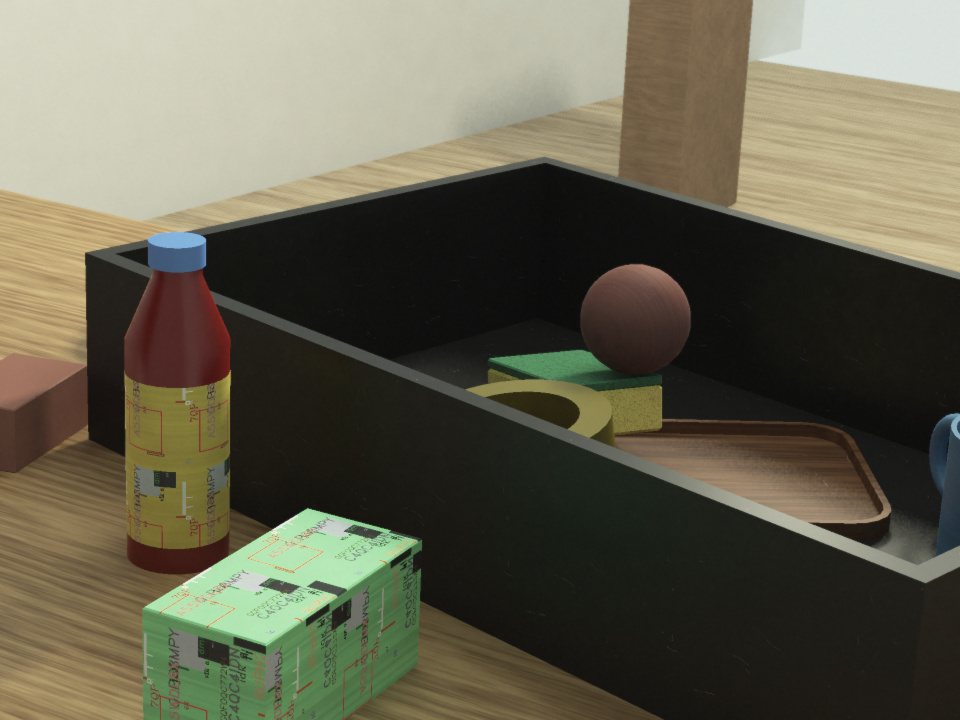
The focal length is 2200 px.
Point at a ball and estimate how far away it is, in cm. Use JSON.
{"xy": [635, 319], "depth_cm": 129.7}
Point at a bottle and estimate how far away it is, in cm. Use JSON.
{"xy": [177, 415], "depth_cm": 114.9}
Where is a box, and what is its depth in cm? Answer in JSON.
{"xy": [287, 626], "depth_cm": 97.3}
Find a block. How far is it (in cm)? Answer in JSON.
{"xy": [38, 407], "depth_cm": 131.5}
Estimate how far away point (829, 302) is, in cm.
141.7
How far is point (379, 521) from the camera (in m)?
1.172
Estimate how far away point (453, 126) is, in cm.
513.5
